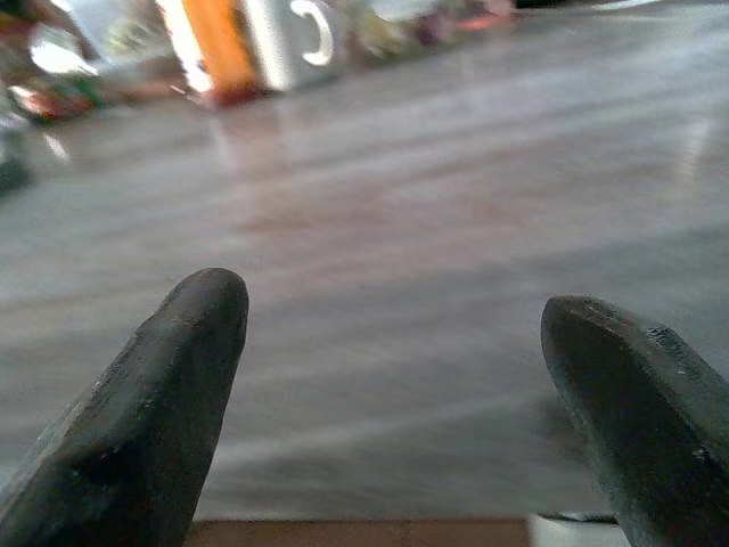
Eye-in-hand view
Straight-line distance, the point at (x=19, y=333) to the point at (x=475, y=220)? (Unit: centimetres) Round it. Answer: About 16 cm
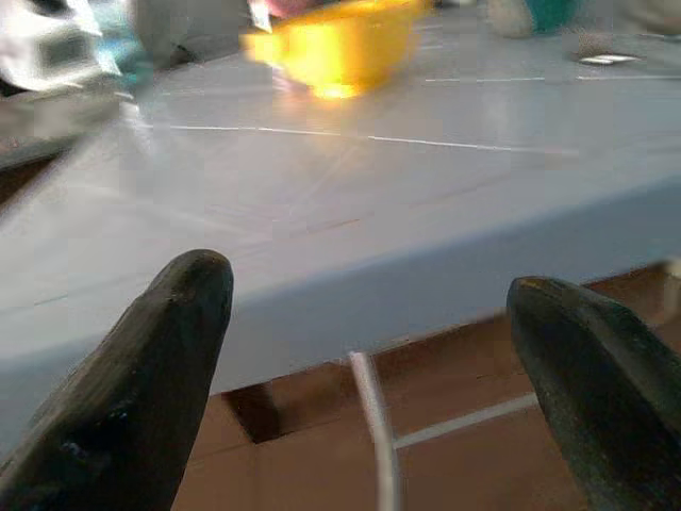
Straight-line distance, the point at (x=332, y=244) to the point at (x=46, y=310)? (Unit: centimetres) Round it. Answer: About 11 cm
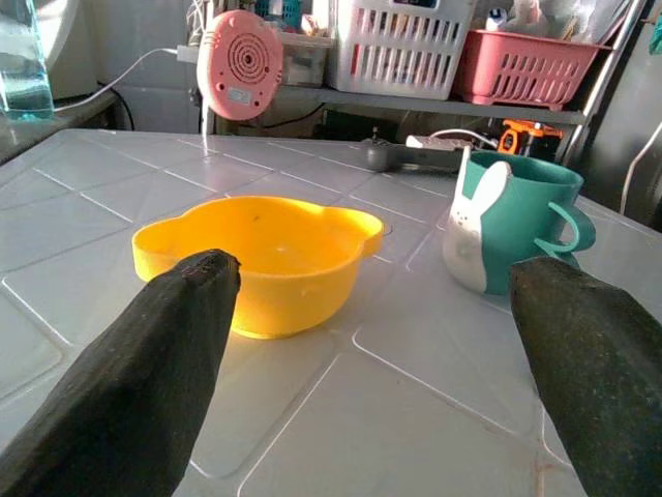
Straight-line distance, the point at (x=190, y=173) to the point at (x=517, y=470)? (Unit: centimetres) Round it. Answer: About 45 cm
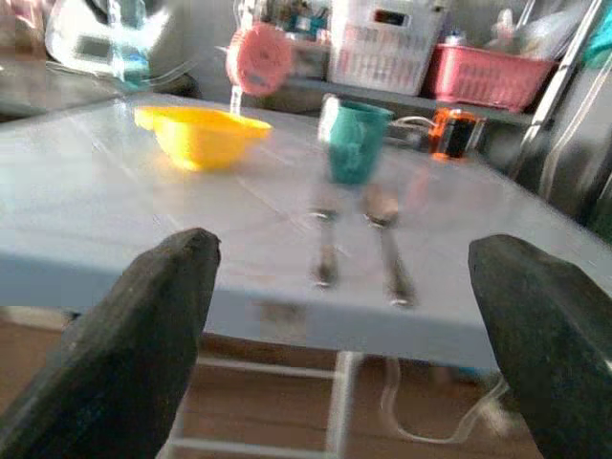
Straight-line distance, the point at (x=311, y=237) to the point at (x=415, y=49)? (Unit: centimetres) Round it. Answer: About 74 cm
